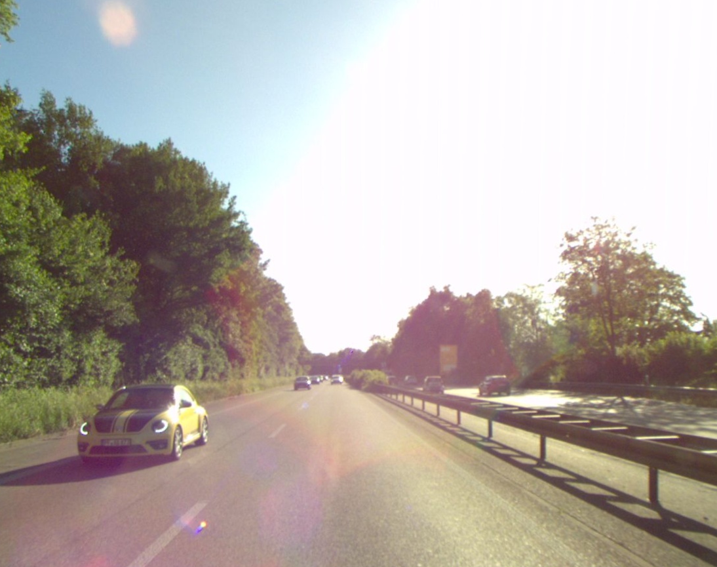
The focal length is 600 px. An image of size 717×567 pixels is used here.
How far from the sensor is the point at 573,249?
4518cm

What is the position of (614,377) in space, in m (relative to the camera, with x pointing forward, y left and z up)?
(43.50, -18.33, -7.04)

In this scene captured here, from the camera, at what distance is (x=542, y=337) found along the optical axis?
6851cm

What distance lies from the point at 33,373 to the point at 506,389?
3078cm

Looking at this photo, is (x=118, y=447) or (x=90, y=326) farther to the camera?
(x=90, y=326)

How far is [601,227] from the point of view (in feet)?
150

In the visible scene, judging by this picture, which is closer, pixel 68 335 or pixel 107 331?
pixel 68 335

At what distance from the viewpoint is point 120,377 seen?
30.9 metres

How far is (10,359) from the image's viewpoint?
20.4 metres

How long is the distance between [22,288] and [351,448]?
49.3 feet

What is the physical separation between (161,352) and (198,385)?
3.82 meters

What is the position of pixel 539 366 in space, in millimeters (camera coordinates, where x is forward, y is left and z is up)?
(65904, -19613, -9392)

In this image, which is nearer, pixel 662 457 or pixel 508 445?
pixel 662 457

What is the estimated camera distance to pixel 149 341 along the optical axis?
37175 millimetres

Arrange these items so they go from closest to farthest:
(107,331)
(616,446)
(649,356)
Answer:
1. (616,446)
2. (107,331)
3. (649,356)

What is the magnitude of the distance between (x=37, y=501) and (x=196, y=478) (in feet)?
7.98

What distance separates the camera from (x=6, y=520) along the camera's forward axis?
673 cm

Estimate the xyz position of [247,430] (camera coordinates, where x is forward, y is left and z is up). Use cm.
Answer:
(1768, 346, -454)

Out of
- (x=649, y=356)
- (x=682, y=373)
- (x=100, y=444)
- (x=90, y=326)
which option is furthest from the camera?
(x=649, y=356)

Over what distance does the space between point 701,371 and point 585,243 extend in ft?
51.0

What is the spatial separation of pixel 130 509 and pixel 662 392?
106ft

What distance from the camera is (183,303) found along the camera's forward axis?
45520 millimetres

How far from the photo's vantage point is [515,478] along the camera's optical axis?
9081mm
